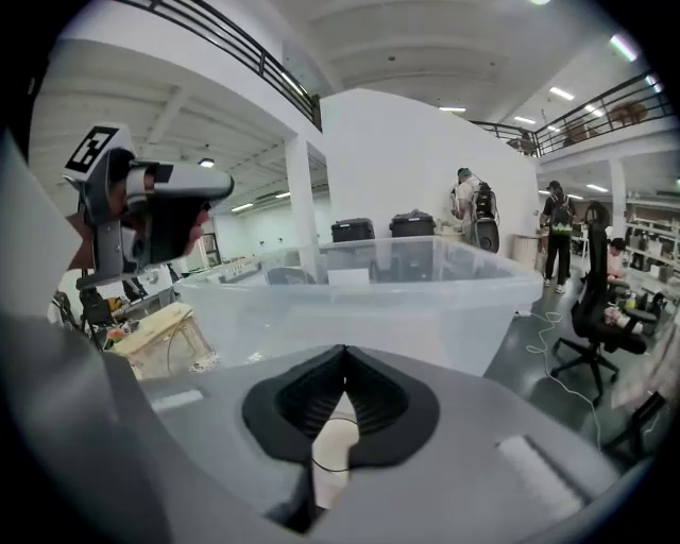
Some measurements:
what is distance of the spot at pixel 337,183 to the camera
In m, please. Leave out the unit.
2.66

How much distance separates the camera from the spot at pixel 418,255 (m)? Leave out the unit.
0.48

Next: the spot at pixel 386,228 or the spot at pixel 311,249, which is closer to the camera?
spot at pixel 311,249

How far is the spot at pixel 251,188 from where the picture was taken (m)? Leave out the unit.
4.07

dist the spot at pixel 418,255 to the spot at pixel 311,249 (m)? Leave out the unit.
0.37

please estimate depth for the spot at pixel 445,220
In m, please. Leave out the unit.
2.35

